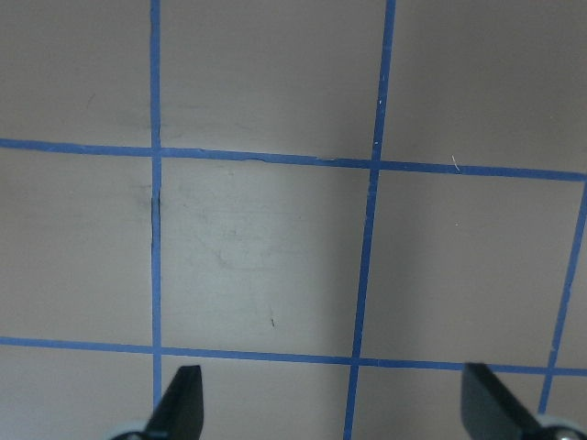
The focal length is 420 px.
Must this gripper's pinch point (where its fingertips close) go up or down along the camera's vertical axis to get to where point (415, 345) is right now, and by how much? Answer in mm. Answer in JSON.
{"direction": "down", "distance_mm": 94}

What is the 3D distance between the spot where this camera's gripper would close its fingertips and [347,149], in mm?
335

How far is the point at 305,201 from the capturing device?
47.6 centimetres

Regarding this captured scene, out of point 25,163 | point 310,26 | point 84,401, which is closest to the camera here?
point 310,26

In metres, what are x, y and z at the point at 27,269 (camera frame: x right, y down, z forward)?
(-0.315, 0.058, 0.492)

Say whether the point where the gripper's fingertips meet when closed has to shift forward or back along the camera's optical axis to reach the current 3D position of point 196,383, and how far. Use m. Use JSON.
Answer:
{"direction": "back", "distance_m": 0.023}

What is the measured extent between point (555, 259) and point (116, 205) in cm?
50.7

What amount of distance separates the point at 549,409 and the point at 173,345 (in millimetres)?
475

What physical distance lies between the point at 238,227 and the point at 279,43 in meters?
0.203

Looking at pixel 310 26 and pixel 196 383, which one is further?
pixel 310 26

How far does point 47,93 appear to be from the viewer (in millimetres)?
451

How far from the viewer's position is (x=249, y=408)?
530 mm

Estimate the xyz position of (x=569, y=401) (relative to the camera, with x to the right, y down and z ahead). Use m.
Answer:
(0.341, 0.230, 0.529)

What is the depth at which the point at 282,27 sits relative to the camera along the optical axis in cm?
43.8

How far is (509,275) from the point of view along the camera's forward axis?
494 mm

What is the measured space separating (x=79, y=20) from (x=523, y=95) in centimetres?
47.3

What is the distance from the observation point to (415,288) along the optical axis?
0.497 metres

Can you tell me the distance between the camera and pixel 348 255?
1.605 feet

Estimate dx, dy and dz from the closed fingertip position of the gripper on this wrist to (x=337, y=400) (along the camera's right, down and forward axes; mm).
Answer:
(38, 167, 367)

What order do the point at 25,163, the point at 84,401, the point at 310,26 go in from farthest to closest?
the point at 84,401 > the point at 25,163 > the point at 310,26

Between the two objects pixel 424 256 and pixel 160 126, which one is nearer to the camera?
pixel 160 126

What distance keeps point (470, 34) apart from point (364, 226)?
23.0 centimetres

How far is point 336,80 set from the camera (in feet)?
1.474

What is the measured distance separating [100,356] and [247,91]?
14.22 inches

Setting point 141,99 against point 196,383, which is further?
point 141,99

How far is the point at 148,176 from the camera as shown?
18.50 inches

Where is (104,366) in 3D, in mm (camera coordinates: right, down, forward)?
(-237, 180, 518)
